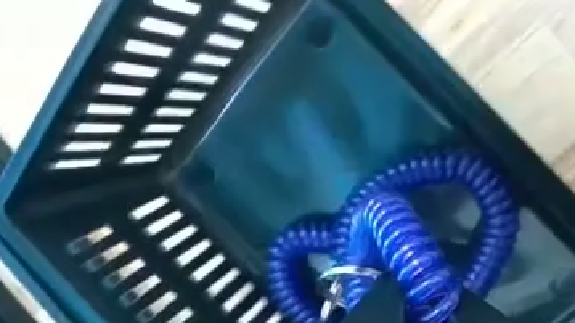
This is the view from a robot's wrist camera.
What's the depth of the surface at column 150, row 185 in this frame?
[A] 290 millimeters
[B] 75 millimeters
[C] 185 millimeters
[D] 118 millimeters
C

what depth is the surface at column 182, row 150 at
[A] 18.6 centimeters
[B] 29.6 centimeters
A

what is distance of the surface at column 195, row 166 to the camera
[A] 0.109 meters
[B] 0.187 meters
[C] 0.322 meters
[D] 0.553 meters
B

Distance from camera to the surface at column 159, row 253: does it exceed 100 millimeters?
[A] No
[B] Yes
B

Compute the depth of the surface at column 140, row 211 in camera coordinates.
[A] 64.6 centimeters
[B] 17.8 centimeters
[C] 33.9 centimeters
B

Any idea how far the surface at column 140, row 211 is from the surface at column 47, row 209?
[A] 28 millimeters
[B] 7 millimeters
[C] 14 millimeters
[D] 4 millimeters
A

